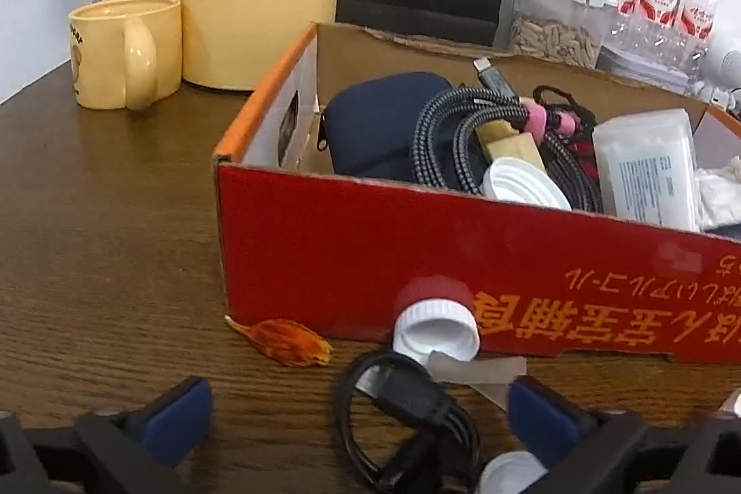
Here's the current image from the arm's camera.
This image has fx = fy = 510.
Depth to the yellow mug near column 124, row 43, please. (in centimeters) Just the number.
30.3

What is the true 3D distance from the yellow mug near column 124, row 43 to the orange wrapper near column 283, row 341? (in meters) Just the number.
0.258

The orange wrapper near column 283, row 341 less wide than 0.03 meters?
Yes.

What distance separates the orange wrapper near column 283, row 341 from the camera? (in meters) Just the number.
0.175

